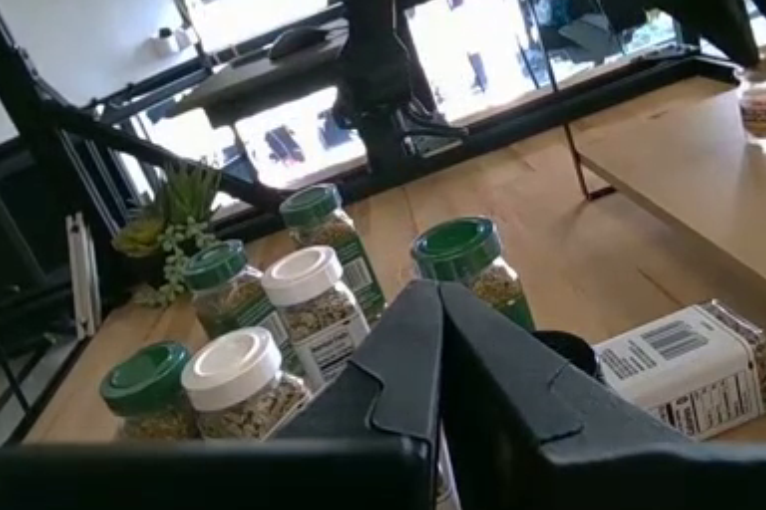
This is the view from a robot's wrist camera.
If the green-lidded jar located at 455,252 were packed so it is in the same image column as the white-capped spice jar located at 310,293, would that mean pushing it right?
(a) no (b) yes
(a) no
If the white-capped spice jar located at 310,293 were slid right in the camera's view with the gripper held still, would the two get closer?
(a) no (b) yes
(b) yes
